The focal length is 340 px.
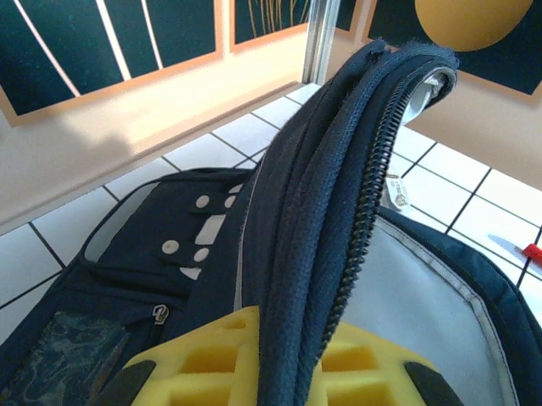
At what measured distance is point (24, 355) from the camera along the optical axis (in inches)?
10.57

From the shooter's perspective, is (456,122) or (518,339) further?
(456,122)

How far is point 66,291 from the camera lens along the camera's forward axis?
0.309 meters

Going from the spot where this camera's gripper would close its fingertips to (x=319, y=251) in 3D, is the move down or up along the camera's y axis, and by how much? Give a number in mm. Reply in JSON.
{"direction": "up", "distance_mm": 25}

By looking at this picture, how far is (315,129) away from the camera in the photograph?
78mm

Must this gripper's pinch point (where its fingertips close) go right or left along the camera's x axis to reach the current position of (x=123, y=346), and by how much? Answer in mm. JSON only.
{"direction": "left", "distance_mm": 123}

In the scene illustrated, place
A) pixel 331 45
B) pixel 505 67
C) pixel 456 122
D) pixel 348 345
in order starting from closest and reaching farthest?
pixel 348 345
pixel 505 67
pixel 456 122
pixel 331 45

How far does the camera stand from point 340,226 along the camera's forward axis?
63 millimetres

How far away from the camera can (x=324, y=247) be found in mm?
62

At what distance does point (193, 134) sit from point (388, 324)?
44.5 cm

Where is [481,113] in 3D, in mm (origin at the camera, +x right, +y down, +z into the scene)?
(382, -164, 598)

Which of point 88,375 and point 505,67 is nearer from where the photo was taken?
point 88,375

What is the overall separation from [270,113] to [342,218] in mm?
608

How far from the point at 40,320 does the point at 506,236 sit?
567 mm

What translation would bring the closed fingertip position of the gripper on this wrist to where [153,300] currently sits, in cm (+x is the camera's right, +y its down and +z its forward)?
(-10.4, 5.1, 20.3)

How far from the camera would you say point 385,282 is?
29.7 cm

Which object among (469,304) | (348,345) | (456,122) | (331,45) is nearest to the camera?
(348,345)

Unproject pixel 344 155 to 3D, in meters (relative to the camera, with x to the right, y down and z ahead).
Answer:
(0.015, -0.010, 0.068)

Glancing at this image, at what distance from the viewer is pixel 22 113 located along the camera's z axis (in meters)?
0.392

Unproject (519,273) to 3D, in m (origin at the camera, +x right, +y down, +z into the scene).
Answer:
(0.320, 0.088, 0.424)

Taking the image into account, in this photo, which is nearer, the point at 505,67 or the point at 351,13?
the point at 505,67

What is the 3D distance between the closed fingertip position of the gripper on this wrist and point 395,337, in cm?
21.6

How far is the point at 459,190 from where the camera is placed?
529 mm

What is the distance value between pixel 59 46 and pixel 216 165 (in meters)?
0.247

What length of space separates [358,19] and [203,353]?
0.742m

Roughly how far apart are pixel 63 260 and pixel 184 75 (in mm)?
326

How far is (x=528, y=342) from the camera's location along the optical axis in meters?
0.250
